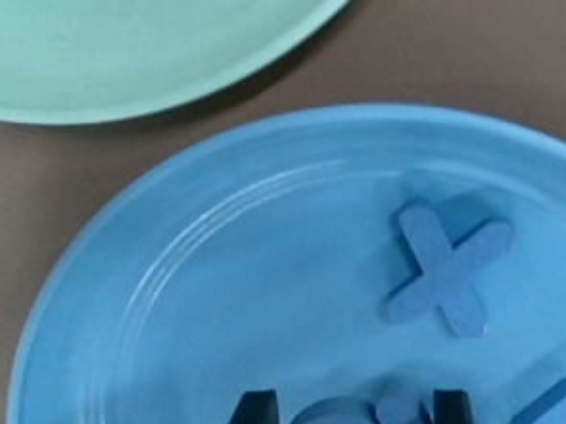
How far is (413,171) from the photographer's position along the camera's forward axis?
169mm

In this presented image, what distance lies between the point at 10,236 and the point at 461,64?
131 millimetres

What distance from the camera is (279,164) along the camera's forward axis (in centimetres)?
17.2

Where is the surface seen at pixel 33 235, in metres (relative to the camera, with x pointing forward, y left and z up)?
(0.216, 0.067, -0.006)

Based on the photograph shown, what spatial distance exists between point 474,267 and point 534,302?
1.9 centimetres

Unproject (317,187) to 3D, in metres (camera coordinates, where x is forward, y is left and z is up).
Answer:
(0.175, -0.008, 0.006)

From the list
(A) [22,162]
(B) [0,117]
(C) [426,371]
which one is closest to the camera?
(B) [0,117]

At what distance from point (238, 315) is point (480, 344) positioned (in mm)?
61

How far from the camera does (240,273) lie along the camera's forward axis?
18.8cm

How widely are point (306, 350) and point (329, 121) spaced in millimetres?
63

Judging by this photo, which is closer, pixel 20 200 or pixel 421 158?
pixel 421 158

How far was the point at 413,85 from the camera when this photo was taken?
0.598 feet

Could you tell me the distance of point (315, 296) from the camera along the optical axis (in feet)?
0.612

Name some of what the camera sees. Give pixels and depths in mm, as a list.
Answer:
- plate (169, 269): 188 mm

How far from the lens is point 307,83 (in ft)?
0.613

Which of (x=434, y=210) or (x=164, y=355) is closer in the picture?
(x=434, y=210)

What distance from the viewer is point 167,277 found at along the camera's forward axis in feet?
0.621

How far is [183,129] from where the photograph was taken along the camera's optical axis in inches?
7.76
